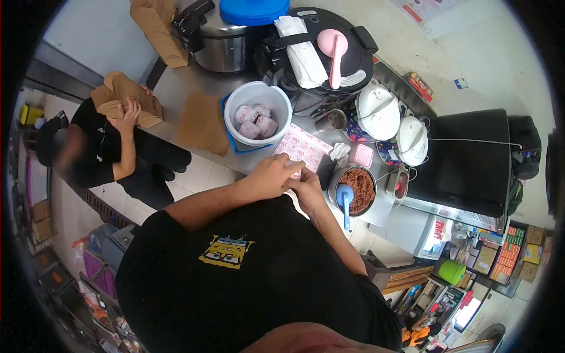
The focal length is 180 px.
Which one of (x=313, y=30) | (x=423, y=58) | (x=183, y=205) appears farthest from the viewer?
(x=423, y=58)

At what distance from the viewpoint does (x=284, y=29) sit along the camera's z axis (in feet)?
1.24

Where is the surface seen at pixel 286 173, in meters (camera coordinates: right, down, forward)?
(0.004, -0.001, 0.446)

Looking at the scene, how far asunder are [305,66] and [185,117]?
563 millimetres

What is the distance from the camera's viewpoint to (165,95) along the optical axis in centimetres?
64.7

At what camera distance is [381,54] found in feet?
2.14

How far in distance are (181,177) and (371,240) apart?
84.54 inches

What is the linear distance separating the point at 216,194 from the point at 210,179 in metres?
1.16

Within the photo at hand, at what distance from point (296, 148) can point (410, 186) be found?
0.71 meters

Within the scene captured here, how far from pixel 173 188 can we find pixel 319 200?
140.8cm

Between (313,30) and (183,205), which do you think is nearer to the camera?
(183,205)

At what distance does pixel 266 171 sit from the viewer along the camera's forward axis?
420 millimetres

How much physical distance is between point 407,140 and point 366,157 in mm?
225

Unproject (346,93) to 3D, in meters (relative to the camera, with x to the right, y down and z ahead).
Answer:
(0.220, -0.289, 0.576)

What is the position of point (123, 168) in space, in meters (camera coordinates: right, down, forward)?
(-0.677, -0.021, 0.533)

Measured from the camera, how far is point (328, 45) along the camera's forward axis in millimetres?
418

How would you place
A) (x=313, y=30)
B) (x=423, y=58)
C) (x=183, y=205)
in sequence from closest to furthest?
(x=183, y=205)
(x=313, y=30)
(x=423, y=58)

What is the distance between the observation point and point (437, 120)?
2.578 feet

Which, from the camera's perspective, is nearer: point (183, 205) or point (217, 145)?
point (183, 205)

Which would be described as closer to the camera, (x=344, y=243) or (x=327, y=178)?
(x=344, y=243)

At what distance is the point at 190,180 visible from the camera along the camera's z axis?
1.41m

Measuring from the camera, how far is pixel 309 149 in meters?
0.83

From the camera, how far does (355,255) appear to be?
16.93 inches
